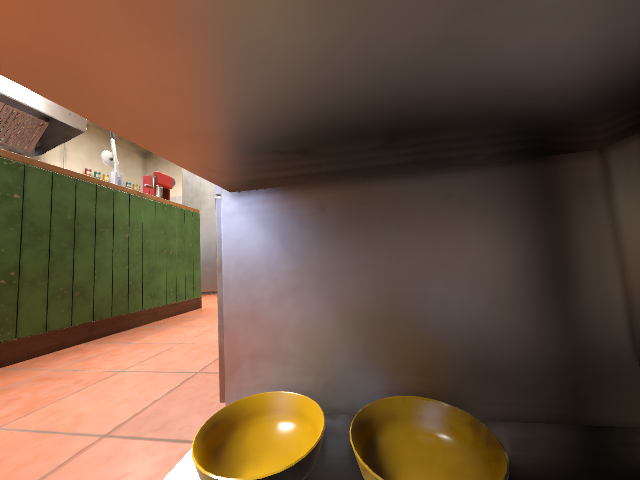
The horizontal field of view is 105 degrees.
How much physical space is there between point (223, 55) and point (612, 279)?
536 mm

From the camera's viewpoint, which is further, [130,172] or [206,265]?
[130,172]

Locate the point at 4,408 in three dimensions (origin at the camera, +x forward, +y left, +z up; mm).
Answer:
(662, 856, -457)

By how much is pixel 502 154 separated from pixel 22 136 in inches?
179.79

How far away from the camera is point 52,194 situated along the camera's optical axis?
118.3 cm

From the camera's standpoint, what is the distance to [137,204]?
163.3cm

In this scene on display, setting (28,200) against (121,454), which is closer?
(121,454)

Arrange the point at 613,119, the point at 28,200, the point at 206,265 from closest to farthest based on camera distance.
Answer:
the point at 613,119 < the point at 28,200 < the point at 206,265

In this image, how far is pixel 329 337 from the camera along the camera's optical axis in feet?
1.317

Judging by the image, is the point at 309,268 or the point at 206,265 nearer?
the point at 309,268

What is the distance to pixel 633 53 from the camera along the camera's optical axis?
17.9 cm

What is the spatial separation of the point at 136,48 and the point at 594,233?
1.822 feet

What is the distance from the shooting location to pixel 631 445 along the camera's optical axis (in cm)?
29.5

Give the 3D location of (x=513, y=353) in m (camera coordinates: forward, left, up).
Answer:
(0.355, -0.281, -0.165)

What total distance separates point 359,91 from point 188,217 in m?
2.241

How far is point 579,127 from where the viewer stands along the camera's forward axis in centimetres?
28.6

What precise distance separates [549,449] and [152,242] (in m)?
2.062

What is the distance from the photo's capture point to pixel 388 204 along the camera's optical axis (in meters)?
0.402

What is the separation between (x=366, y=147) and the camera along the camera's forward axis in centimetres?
30.4

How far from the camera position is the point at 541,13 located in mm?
145

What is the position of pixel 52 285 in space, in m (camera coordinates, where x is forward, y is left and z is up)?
(1.156, 1.267, -0.216)

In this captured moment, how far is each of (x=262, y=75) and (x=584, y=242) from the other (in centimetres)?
47.3

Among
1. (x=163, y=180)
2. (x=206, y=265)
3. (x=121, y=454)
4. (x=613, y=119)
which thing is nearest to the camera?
(x=613, y=119)
